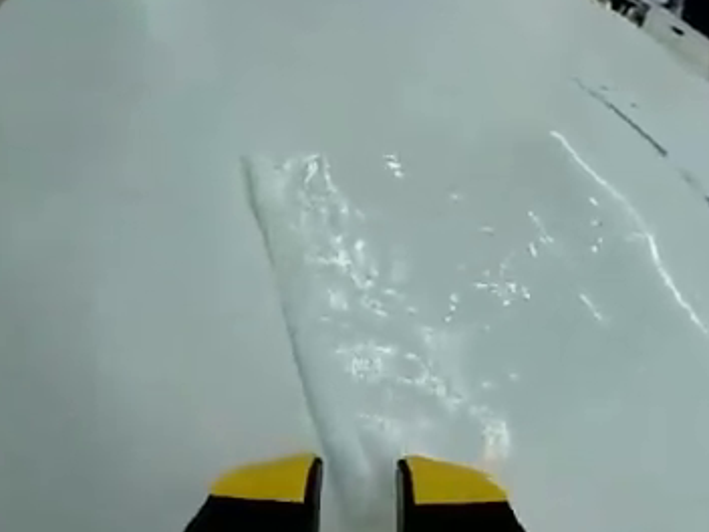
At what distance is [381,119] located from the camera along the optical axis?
0.242 meters

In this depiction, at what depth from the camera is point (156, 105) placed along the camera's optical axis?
22.7 centimetres

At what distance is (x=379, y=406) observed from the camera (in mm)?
139

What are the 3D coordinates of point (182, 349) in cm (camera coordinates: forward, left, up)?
(14.1, 6.1, -3.0)

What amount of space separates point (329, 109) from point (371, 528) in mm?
218

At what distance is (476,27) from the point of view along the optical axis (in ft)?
1.280

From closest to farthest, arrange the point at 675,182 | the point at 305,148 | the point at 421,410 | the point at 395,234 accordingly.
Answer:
the point at 421,410
the point at 395,234
the point at 305,148
the point at 675,182

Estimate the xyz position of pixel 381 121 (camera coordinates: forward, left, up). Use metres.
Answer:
(0.241, -0.016, 0.085)

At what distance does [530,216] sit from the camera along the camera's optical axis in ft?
0.689

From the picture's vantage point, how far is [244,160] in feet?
0.672

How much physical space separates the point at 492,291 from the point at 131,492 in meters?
0.158

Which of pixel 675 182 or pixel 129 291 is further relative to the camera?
pixel 675 182

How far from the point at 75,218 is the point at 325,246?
0.391 ft

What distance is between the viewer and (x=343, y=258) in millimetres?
176

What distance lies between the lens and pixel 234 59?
10.65 inches

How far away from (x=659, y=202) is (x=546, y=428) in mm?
209

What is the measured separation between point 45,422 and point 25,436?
0.035 feet

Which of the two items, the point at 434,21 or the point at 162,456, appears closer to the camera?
the point at 162,456

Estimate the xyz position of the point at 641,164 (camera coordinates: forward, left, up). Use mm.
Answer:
(273, -226, 78)

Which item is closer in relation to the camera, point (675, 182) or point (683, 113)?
point (675, 182)

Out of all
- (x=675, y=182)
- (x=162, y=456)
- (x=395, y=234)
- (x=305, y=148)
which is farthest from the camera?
(x=675, y=182)

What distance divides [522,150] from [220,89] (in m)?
0.196

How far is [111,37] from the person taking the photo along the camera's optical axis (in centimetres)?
28.7
